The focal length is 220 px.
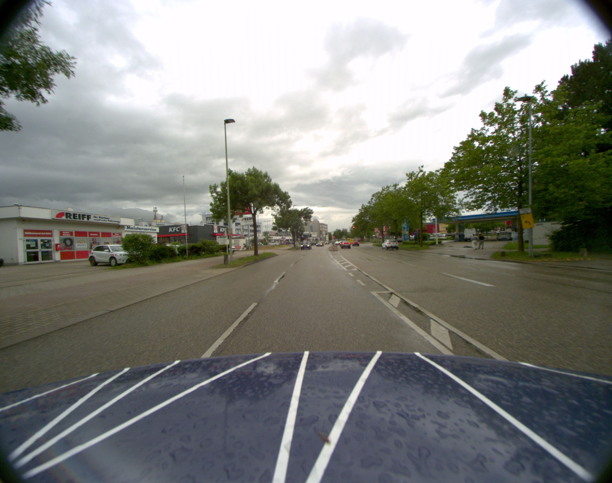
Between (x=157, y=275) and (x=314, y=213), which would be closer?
(x=157, y=275)

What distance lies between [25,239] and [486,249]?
142 ft

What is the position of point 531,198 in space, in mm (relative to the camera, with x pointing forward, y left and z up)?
(13594, -14274, 2698)

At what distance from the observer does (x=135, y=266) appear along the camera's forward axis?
47.9 ft

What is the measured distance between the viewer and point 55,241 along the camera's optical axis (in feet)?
64.1

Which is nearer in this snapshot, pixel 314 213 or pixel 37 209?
pixel 37 209

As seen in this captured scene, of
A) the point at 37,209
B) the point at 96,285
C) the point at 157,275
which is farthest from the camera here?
the point at 37,209

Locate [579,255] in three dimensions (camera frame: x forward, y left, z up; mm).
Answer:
(12677, -16241, -804)

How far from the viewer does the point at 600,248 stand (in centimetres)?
1546

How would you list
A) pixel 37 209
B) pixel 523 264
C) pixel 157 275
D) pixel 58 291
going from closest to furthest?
pixel 58 291, pixel 157 275, pixel 523 264, pixel 37 209

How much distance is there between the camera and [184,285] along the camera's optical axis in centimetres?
890

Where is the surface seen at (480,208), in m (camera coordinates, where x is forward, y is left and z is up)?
(17.59, -14.28, 2.73)

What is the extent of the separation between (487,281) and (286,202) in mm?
16480

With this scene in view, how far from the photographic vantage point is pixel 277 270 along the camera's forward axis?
42.5 feet

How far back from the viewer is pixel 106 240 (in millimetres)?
24064

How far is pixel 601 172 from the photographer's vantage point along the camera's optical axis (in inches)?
425

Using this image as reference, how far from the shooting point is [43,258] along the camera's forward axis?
734 inches

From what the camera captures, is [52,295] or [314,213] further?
[314,213]

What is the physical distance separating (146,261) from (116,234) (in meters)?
15.1

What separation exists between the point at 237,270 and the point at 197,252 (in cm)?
1162

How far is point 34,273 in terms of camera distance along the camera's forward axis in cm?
1293

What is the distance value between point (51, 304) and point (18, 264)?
19514 mm

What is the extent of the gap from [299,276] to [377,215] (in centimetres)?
3843
